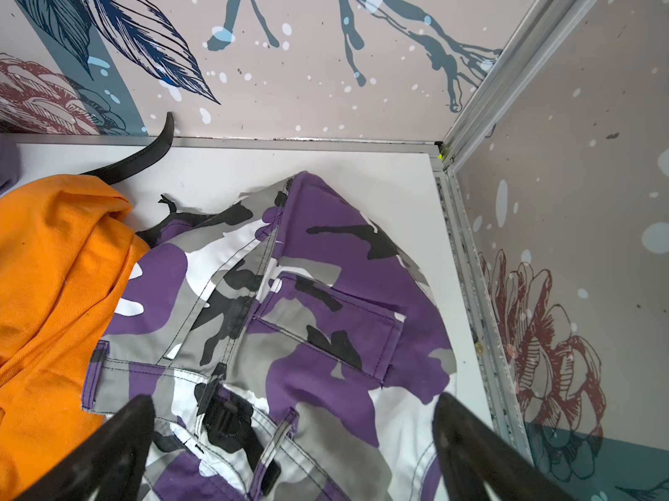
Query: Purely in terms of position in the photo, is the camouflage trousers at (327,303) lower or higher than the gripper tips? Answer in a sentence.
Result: In the photo, the camouflage trousers at (327,303) appears higher than the gripper tips.
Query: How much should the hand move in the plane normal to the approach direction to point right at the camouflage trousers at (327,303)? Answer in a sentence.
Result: To line the gripper up with the camouflage trousers at (327,303) in its own frame, it should move 1.3 inches right and 3.3 inches down.
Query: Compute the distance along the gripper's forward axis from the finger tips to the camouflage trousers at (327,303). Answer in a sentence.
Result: Ignoring sideways offset, the camouflage trousers at (327,303) are ahead of the fingertips along the tool axis by 6.5 inches.
